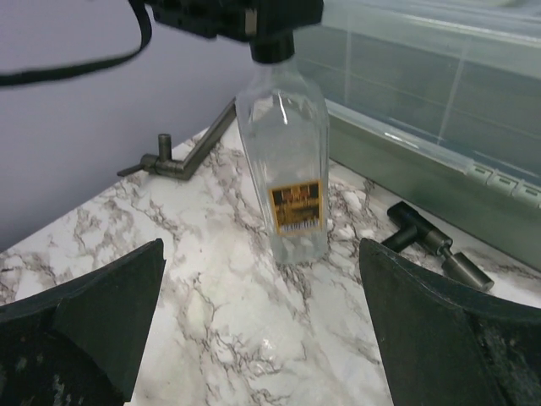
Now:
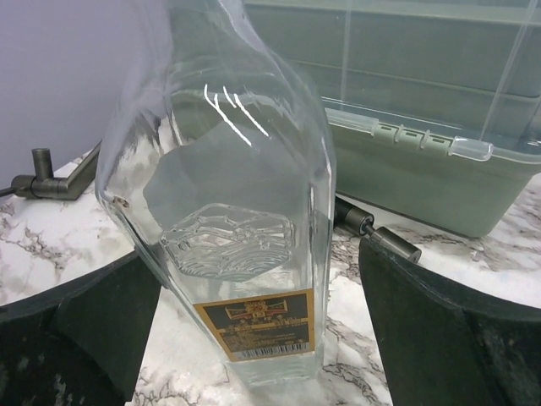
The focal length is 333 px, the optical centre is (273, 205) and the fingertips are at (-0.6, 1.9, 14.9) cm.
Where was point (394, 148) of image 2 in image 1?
[484, 186]
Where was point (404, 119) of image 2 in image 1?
[499, 164]
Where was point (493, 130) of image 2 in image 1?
out of view
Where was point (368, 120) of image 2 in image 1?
[462, 158]
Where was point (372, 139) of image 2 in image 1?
[463, 176]
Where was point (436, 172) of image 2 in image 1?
[524, 215]
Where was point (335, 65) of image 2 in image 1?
[440, 102]
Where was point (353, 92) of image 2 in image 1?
[453, 130]
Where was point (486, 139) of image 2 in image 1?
out of view
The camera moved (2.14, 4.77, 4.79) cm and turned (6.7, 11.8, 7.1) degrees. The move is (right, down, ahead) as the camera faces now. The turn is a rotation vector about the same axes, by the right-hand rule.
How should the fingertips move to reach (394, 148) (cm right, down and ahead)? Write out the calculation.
In image 1: (484, 186)
Lens distortion: small
With the camera's turn undone = (484, 186) rotated by (-6.7, -11.8, -7.1) degrees = (396, 206)
Disparity in y = 206 - 148 = 58 px
Pixels from centre = 206 - 205 = 1 px
Depth = (focal length * move down - pixels from centre * move ahead) / disparity = (333 * 4.77 - 1 * 4.79) / 58 = (1588.41 - 4.79) / 58 = 1583.62 / 58 = 27.3 cm
Right of the camera = (x - centre x) * depth / focal length = (394 - 273) * 27.3 / 333 = 9.9 cm
Down from the camera = (y - centre y) * depth / focal length = (148 - 205) * 27.3 / 333 = -4.7 cm
From the fingertips = (right, down, depth) - fingertips = (9.9, -4.7, 27.3) - (-0.6, 1.9, 14.9) = (10.5, -6.6, 12.4) cm
Between the fingers? no
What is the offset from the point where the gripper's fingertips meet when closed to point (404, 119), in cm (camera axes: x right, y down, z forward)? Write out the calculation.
In image 1: (499, 164)
Lens distortion: small
With the camera's turn undone = (499, 164) rotated by (-6.7, -11.8, -7.1) degrees = (405, 185)
Disparity in y = 185 - 119 = 66 px
Pixels from centre = 185 - 205 = -20 px
Depth = (focal length * move down - pixels from centre * move ahead) / disparity = (333 * 4.77 - (-20) * 4.79) / 66 = (1588.41 - (-95.8)) / 66 = 1684.21 / 66 = 25.5 cm
Right of the camera ~ 10.2 cm
Down from the camera ~ -6.7 cm
From the fingertips = (right, down, depth) - fingertips = (10.2, -6.7, 25.5) - (-0.6, 1.9, 14.9) = (10.8, -8.6, 10.6) cm
Between the fingers? no
